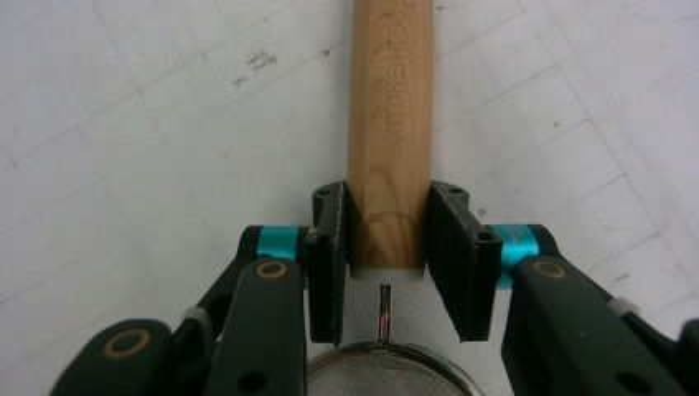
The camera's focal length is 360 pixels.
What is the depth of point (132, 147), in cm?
11.6
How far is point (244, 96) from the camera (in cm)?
11.4
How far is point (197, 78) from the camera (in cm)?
11.5
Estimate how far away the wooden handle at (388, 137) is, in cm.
8.4
